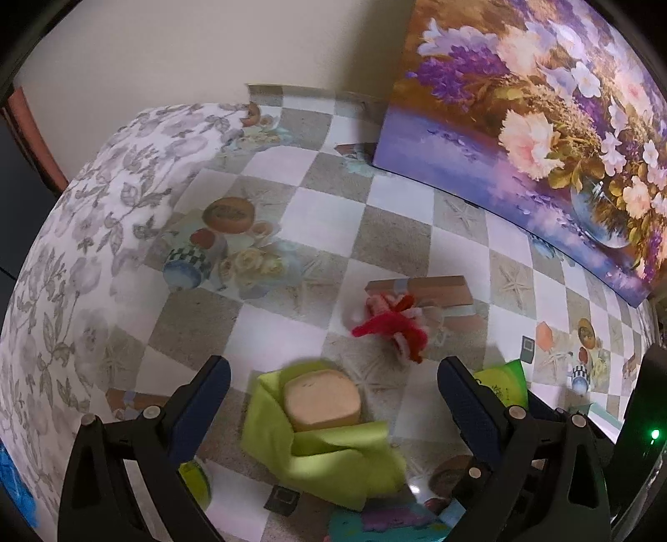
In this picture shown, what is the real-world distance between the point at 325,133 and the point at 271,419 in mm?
293

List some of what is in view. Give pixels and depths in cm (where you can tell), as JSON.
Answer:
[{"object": "cream wall", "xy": [209, 54]}, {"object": "large flower painting", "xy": [542, 104]}, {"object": "tan sponge", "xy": [322, 400], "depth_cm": 14.6}, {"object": "crumpled lime-green cloth", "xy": [334, 463], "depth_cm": 11.8}]

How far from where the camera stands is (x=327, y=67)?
0.806 feet

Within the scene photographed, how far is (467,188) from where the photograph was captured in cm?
23.3

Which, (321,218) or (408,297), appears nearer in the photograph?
(408,297)

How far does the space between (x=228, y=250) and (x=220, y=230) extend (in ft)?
0.077

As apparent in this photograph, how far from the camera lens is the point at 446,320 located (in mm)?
191

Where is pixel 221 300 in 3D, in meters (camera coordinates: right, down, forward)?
(-0.085, 0.011, 0.183)

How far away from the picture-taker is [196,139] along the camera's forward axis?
25.9cm

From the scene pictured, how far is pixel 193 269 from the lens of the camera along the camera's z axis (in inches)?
7.52

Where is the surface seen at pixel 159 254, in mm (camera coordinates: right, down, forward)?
(-157, -29, 194)

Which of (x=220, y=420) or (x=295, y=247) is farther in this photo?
(x=295, y=247)

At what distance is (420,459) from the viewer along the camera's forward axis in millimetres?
148

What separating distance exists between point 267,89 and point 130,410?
363 millimetres

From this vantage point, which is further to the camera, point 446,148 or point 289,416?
point 446,148

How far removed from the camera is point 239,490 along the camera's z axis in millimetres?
129

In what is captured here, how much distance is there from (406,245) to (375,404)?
5.24 inches

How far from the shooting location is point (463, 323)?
0.625 ft
